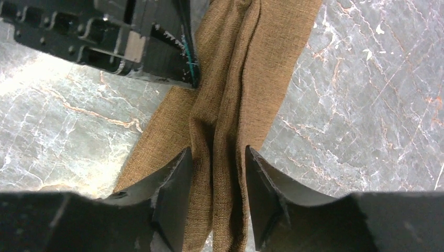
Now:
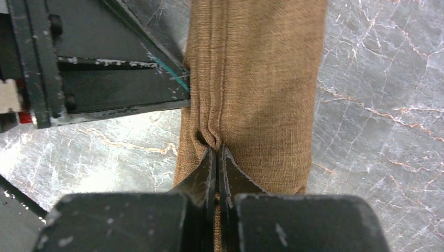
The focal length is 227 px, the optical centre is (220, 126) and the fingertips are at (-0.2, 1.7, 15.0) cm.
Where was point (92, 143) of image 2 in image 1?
[47, 103]
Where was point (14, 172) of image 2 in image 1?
out of view
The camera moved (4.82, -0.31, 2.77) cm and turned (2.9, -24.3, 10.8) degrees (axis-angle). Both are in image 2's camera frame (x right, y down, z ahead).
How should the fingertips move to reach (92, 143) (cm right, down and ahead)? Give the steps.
In image 1: (47, 103)
Lens distortion: small
Corrected for the turn = (47, 103) rotated by (-2.9, 24.3, -10.8) degrees = (167, 136)
Disparity in x = 167 − 92 = 75 px
Pixels from centre = 167 − 220 = -53 px
Depth = (focal length × move right − pixels from centre × move ahead) / disparity = (227 × 4.82 − (-53) × 2.77) / 75 = (1094.14 − (-146.81)) / 75 = 1240.95 / 75 = 16.5 cm
Right of the camera = (x − centre x) × depth / focal length = (92 − 220) × 16.5 / 227 = -9.3 cm
Down from the camera = (y − centre y) × depth / focal length = (143 − 126) × 16.5 / 227 = 1.2 cm
Offset = (right, down, depth) − fingertips = (-9.3, 1.2, 16.5) − (-0.2, 1.7, 15.0) = (-9.1, -0.5, 1.5) cm
Between the fingers? no
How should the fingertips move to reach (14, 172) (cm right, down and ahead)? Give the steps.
In image 1: out of view, so can't triangulate
Estimated depth ≈ 17.6 cm
Right of the camera = (x − centre x) × depth / focal length = (14 − 220) × 17.6 / 227 = -16.0 cm
Down from the camera = (y − centre y) × depth / focal length = (172 − 126) × 17.6 / 227 = 3.6 cm
Offset = (right, down, depth) − fingertips = (-16.0, 3.6, 17.6) − (-0.2, 1.7, 15.0) = (-15.8, 1.9, 2.6) cm
Between the fingers? no
